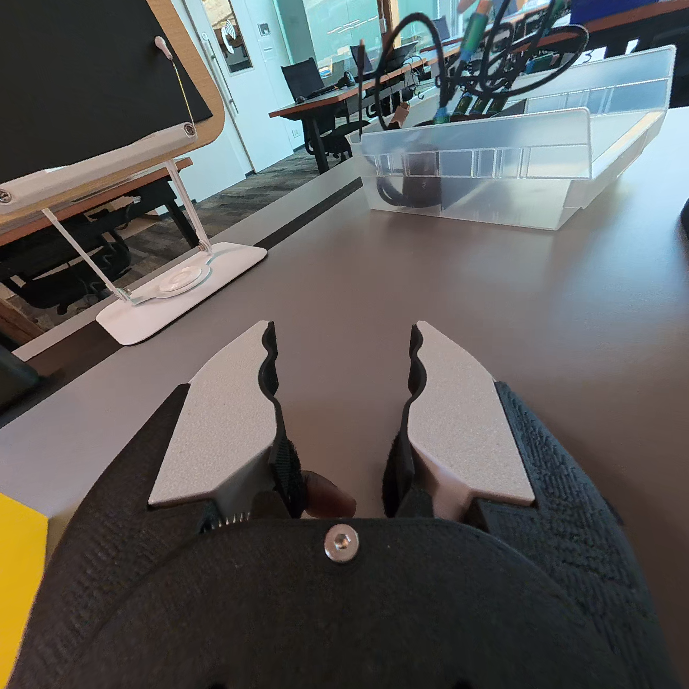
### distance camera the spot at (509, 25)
39cm

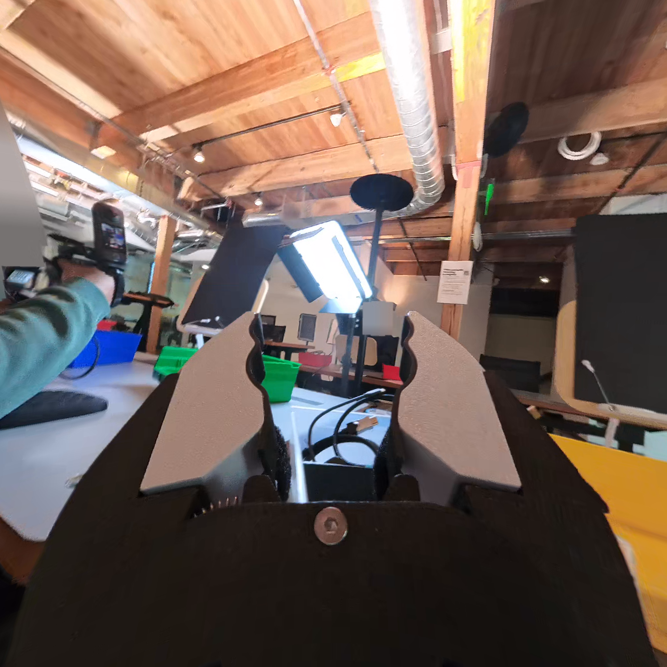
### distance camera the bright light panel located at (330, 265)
87cm

